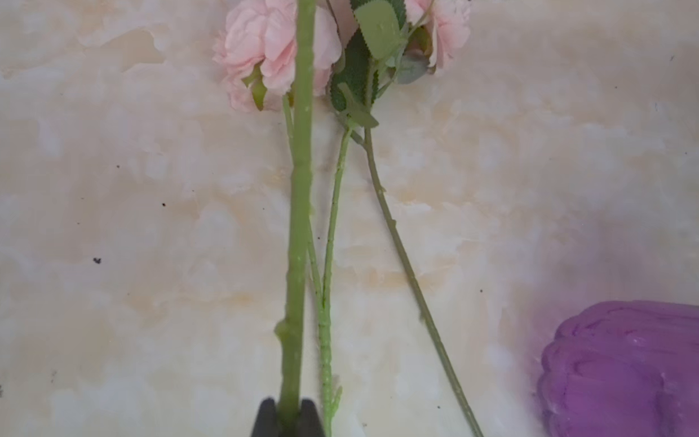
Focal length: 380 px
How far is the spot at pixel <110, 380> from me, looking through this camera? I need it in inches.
7.3
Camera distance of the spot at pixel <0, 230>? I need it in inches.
7.3
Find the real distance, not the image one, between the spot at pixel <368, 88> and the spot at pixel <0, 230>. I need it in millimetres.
231
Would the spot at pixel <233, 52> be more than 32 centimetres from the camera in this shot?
No
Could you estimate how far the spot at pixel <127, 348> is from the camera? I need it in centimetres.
19.1
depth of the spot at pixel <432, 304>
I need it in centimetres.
24.2
